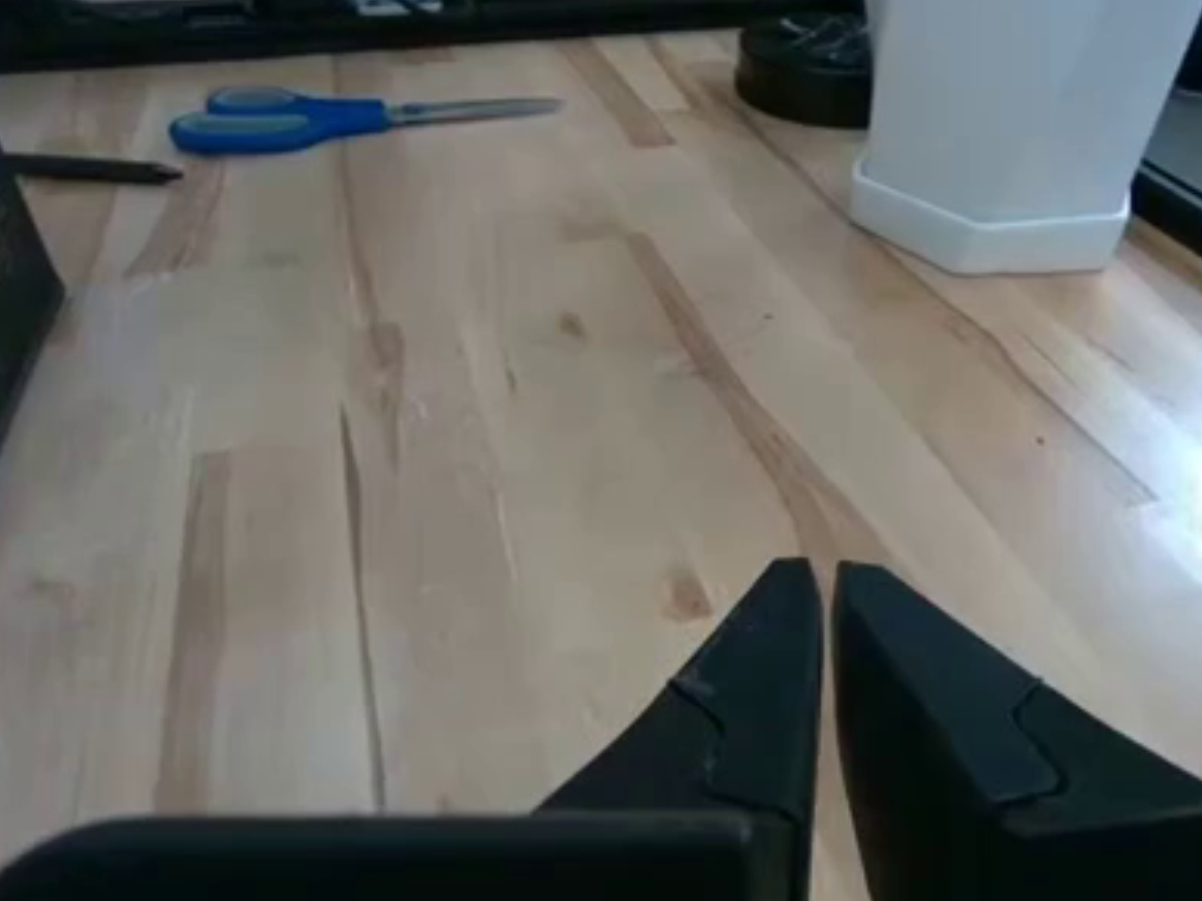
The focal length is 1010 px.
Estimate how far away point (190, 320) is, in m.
0.367
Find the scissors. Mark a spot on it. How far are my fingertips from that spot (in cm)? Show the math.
Where the fingertips would meet: at (846, 611), depth ≈ 10.9 cm
Scissors: at (261, 119), depth ≈ 50.2 cm
Ahead = object depth - fingertip depth = 50.2 - 10.9 = 39.3 cm
Right of the fingertips ≈ -25.4 cm
Down from the fingertips ≈ -17.9 cm
Distance = sqrt(ahead^2 + right^2 + down^2) = sqrt(39.3^2 + (-25.4)^2 + (-17.9)^2) = 50.1 cm
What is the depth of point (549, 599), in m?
0.261
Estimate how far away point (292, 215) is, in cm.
43.9
